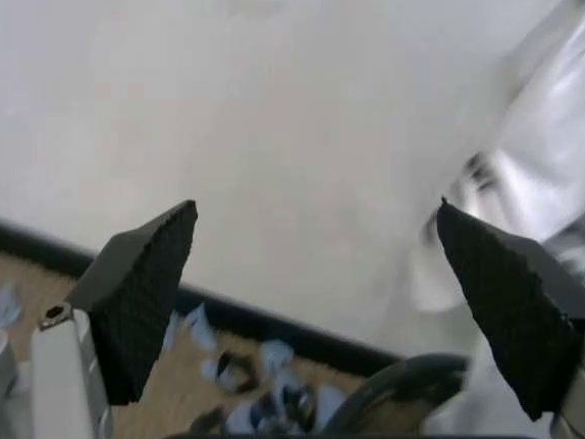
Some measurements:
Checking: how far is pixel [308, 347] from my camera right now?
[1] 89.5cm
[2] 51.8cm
[2] 51.8cm
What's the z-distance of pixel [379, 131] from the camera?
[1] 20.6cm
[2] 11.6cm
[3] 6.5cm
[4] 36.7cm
[4] 36.7cm
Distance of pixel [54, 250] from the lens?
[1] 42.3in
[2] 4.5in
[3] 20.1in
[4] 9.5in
[3] 20.1in
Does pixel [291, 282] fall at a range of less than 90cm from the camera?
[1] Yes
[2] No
[1] Yes
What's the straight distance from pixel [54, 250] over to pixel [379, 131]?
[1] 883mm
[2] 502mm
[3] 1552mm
[2] 502mm
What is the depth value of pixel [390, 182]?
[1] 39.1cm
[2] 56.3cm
[1] 39.1cm
